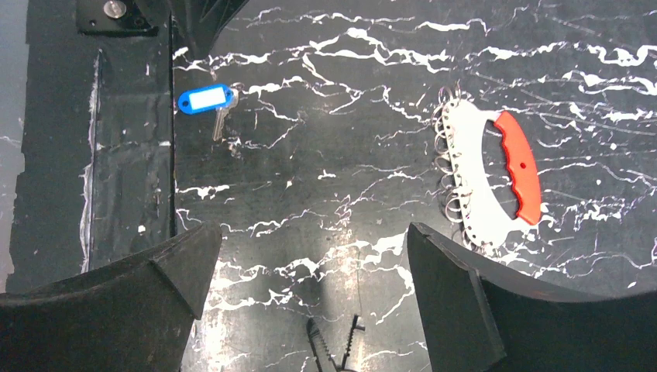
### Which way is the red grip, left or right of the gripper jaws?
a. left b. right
b. right

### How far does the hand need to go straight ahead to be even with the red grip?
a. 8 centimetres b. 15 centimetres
b. 15 centimetres

